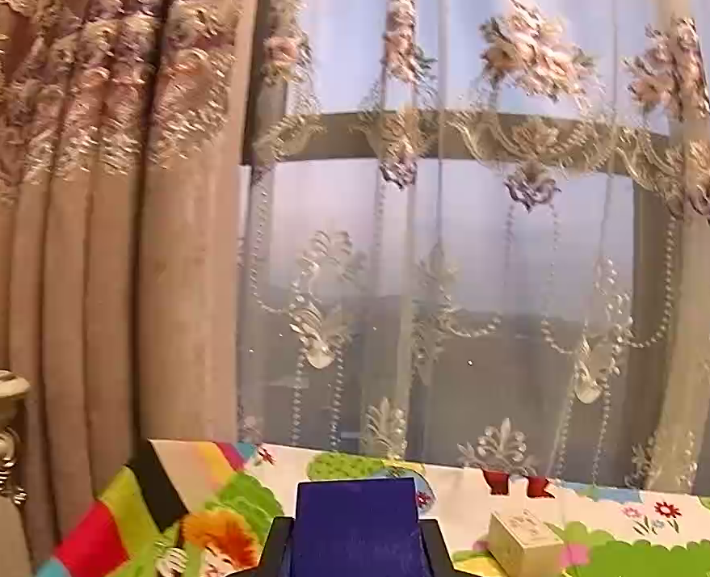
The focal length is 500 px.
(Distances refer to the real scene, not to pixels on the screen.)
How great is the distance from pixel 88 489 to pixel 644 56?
39.07 inches

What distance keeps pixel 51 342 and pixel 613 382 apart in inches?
29.49

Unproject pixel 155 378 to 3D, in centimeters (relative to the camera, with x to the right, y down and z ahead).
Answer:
(-21.8, 9.1, 50.7)

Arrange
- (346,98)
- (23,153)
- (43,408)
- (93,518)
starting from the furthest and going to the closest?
(346,98) > (23,153) > (43,408) > (93,518)

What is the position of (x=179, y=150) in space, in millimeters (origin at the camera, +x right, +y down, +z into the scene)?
(-190, -160, 517)

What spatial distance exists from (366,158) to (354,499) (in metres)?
0.675

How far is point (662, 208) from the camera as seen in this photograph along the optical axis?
0.637m

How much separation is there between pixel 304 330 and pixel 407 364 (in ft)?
0.527

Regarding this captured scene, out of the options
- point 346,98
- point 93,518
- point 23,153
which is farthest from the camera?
point 346,98

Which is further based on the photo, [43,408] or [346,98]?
[346,98]

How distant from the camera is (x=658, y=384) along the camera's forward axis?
628 millimetres

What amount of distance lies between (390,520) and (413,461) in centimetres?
61.8

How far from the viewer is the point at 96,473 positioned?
0.491 m

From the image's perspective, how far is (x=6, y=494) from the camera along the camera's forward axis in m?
0.440

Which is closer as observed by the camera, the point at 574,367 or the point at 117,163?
the point at 117,163

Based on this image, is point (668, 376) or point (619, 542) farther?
point (668, 376)

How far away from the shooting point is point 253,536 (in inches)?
18.71

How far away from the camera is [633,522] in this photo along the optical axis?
1.755ft

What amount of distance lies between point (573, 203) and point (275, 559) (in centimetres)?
66.8

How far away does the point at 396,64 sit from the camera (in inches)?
28.18

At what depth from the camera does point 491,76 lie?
664 mm

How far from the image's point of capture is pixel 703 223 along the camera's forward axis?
0.593m

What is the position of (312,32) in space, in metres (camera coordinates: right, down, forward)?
(-0.068, -0.433, 0.755)
